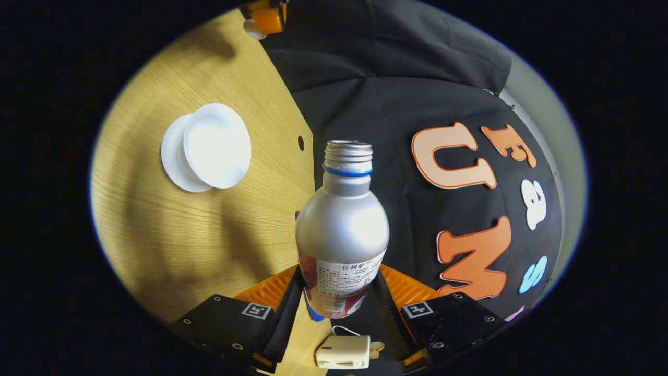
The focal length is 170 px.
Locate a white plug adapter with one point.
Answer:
(344,350)

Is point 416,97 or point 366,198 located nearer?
point 366,198

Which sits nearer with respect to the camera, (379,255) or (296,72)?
(379,255)

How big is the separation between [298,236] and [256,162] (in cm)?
26.0

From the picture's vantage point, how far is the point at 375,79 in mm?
550

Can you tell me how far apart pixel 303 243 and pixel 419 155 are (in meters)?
0.53

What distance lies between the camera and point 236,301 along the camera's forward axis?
2.58 inches

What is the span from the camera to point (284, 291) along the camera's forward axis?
9.5 centimetres

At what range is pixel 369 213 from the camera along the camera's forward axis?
92 mm

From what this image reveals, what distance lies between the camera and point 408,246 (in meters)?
0.44

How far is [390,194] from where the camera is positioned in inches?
19.59

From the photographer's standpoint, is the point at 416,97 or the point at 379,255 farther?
the point at 416,97

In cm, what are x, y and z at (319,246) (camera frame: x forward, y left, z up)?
(8.8, 0.9, -3.4)

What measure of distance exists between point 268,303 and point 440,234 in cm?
49.4

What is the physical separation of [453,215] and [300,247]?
0.50 meters

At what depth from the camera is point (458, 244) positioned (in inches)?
14.99

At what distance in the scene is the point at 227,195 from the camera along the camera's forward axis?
8.55 inches

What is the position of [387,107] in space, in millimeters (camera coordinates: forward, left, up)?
(570, -210, 385)

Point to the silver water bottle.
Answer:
(342, 235)
